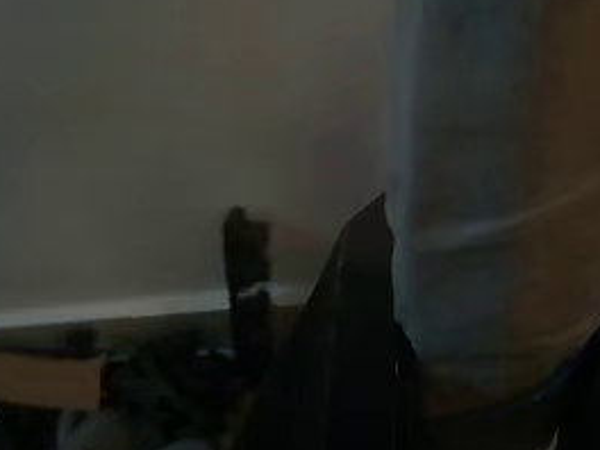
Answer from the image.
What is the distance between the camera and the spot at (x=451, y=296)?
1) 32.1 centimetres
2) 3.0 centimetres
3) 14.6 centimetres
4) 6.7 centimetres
4
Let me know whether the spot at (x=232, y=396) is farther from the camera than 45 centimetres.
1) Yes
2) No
1
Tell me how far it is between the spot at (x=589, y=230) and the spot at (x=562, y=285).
0.5 centimetres
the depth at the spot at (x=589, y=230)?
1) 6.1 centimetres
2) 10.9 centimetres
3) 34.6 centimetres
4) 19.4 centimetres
1
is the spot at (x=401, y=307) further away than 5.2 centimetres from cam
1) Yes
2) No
1
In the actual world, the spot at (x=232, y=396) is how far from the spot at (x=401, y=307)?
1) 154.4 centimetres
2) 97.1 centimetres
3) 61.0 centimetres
3
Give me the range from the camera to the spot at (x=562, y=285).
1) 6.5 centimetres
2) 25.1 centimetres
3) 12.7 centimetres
1
